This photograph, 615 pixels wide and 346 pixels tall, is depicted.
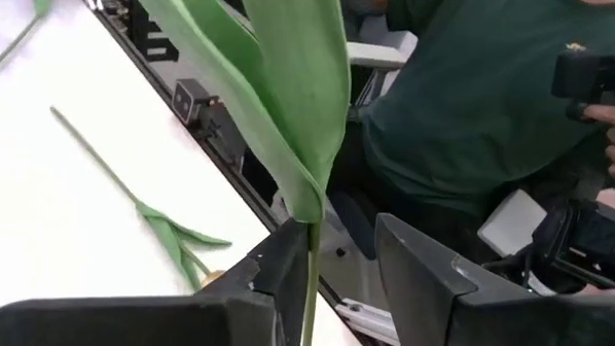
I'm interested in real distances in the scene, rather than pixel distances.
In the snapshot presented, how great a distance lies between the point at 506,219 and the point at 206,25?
745 mm

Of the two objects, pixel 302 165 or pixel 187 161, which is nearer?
pixel 302 165

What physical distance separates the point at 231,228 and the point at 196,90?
187mm

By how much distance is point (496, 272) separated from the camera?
0.45 meters

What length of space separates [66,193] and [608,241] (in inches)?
22.77

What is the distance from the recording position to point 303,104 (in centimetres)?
9.3

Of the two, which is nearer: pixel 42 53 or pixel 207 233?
pixel 207 233

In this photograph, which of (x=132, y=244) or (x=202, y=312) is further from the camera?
(x=132, y=244)

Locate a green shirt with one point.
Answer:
(463,87)

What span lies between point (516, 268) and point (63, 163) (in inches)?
21.95

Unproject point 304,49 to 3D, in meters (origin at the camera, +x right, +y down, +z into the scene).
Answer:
(-0.001, -0.032, 0.087)

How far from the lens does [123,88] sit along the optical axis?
1.510 ft

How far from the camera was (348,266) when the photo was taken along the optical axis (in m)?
0.39

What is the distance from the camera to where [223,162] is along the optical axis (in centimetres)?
43.2

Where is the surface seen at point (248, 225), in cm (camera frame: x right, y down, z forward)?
(-6.7, 5.9, 37.8)

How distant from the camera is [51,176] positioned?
0.34 metres

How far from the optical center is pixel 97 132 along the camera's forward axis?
0.39 metres

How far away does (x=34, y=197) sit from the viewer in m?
0.31
